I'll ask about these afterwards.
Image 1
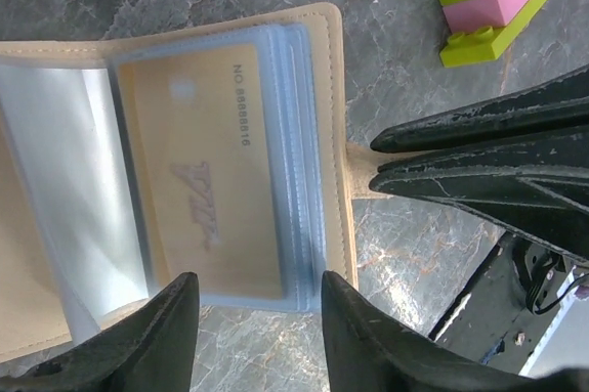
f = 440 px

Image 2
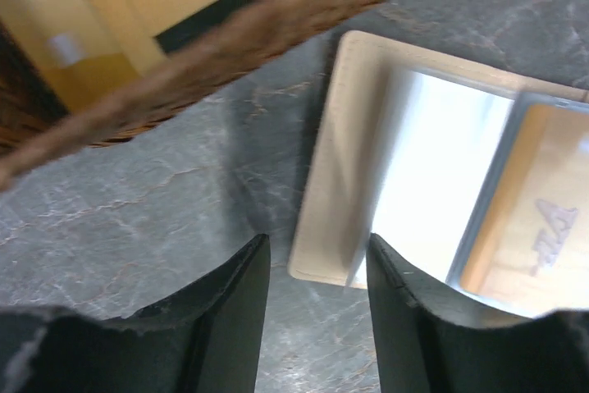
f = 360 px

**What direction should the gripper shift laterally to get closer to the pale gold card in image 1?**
left

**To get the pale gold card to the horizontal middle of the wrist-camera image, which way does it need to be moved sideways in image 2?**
left

